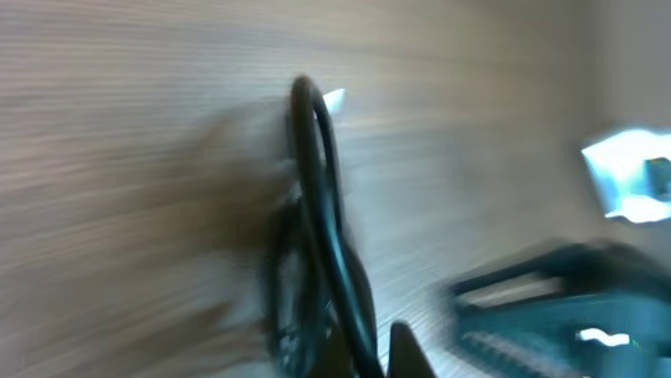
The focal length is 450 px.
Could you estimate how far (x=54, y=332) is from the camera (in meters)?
0.164

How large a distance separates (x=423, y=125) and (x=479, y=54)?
104mm

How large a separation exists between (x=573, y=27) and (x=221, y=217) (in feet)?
1.676

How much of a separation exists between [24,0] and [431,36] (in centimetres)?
23.8

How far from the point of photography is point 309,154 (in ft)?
0.322

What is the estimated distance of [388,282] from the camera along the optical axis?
0.289m

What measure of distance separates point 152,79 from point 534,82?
0.384 m

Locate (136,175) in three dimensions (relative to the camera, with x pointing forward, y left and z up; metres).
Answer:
(0.181, 0.076, 0.005)

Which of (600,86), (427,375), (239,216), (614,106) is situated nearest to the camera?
(427,375)

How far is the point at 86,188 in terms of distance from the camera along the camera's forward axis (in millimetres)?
169

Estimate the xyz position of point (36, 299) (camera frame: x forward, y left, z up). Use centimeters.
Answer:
(16.0, 10.0, -3.7)

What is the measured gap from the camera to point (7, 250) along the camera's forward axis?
0.507ft

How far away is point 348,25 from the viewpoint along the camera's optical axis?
0.257m

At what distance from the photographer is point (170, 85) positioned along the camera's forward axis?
0.189m

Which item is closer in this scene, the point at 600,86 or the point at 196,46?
the point at 196,46

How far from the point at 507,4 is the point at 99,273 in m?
0.388

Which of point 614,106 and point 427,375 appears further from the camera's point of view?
point 614,106

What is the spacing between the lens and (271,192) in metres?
0.225

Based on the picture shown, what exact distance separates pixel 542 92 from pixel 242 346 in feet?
1.307

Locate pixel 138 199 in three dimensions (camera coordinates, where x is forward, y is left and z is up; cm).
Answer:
(18.2, 7.6, -0.4)

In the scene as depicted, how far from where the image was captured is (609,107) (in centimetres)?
63.9

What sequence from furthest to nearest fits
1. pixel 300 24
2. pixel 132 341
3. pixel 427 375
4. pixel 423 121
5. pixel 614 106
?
1. pixel 614 106
2. pixel 423 121
3. pixel 300 24
4. pixel 132 341
5. pixel 427 375

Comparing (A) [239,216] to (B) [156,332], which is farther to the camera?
(A) [239,216]
